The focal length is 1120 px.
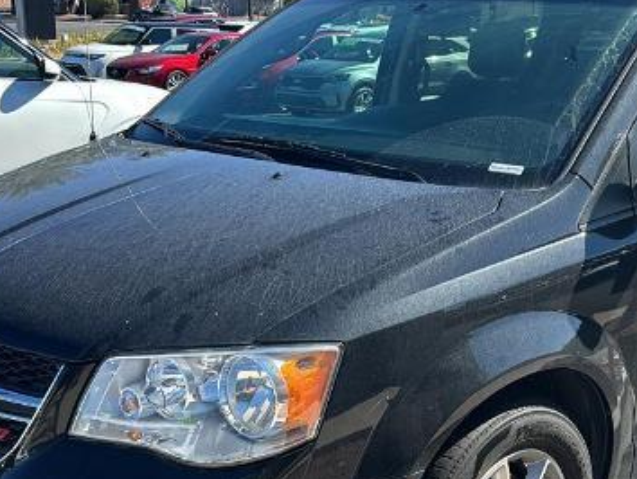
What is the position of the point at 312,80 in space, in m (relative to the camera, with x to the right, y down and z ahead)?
(-0.02, -0.53, 3.82)

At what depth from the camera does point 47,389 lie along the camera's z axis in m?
2.33

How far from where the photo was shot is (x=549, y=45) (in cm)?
336

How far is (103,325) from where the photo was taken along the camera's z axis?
2.37 metres

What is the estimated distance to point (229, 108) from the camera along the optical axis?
3.80m

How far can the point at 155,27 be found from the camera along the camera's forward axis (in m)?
26.0

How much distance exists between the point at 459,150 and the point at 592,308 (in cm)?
61

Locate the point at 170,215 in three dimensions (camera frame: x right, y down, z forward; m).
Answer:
(-0.37, -0.06, 2.86)

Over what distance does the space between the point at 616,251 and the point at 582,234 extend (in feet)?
0.45

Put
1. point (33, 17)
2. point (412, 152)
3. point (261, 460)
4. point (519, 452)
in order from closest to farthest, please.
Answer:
point (261, 460) < point (519, 452) < point (412, 152) < point (33, 17)

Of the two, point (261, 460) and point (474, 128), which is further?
point (474, 128)

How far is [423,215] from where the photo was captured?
2.71 m

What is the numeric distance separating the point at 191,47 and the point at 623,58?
19399mm

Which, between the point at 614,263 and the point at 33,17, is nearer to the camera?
the point at 614,263

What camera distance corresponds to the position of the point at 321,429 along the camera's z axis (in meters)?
2.26

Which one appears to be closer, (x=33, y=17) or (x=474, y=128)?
(x=474, y=128)

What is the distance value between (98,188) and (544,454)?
1419 millimetres

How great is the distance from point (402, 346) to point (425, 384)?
10 cm

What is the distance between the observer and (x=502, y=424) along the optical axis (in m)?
2.56

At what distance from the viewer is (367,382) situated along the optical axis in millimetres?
2316

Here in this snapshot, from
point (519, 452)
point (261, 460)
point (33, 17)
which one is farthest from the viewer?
point (33, 17)

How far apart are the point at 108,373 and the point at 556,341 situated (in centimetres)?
106

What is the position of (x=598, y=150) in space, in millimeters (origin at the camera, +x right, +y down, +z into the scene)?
(740, -237, 2932)
